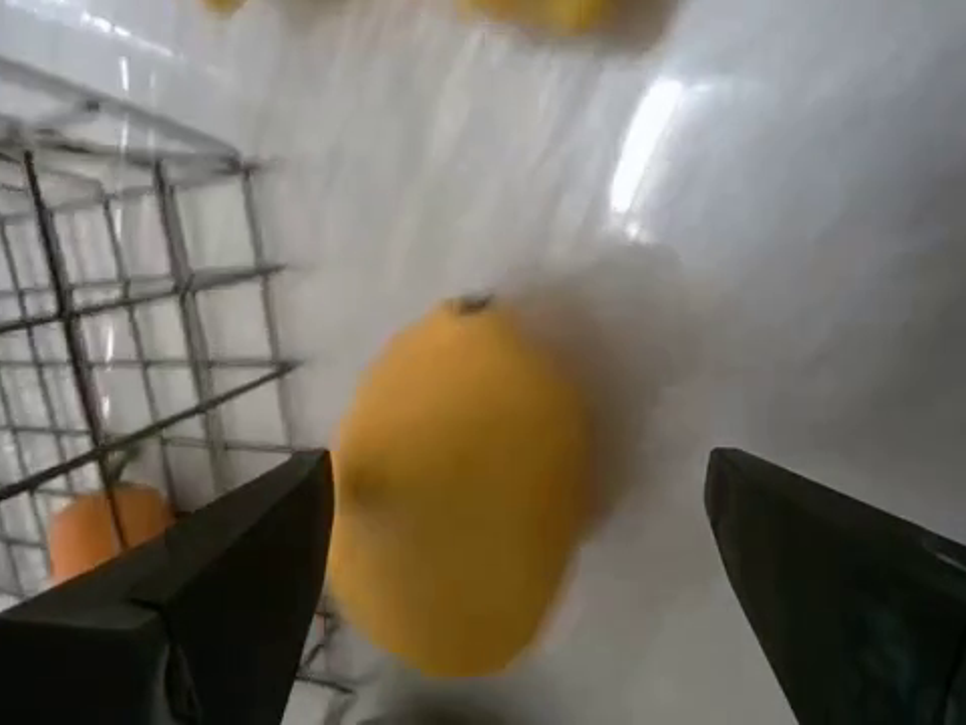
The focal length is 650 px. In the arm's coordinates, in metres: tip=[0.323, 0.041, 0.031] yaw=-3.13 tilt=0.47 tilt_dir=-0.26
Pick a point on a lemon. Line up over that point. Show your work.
Lemon: pixel (463, 484)
Spot straight below the gripper: (539, 463)
Error right in the image ≈ -0.012 m
Error up in the image ≈ -0.003 m
Image right, in the arm's axes = (cos(yaw), sin(yaw)) = (cos(-3.13), sin(-3.13)) = (-1.000, -0.012)
Image up, in the arm's axes = (-sin(yaw), cos(yaw)) = (0.012, -1.000)
Move = error right × image right + error up × image up = -0.012 × (-1.000, -0.012) + (-0.003) × (0.012, -1.000) = (0.012, 0.003) m
Goal = tip + move = (0.323, 0.041) + (0.012, 0.003) = (0.335, 0.044) m
Length of the move = √(0.012² + 0.003²) = 0.012 m
Lined up to begin with (within 0.02 m)? 0.012 < 0.02, so yes
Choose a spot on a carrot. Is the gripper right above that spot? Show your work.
Carrot: pixel (101, 534)
Spot straight below the gripper: (539, 463)
Error right in the image ≈ -0.122 m
Error up in the image ≈ -0.040 m
Image right, in the arm's axes = (cos(yaw), sin(yaw)) = (cos(-3.13), sin(-3.13)) = (-1.000, -0.012)
Image up, in the arm's axes = (-sin(yaw), cos(yaw)) = (0.012, -1.000)
Move = error right × image right + error up × image up = -0.122 × (-1.000, -0.012) + (-0.040) × (0.012, -1.000) = (0.122, 0.041) m
Goal = tip + move = (0.323, 0.041) + (0.122, 0.041) = (0.445, 0.082) m
Length of the move = √(0.122² + 0.041²) = 0.129 m
Lined up (within 0.02 m)? 0.129 ≥ 0.02, so no
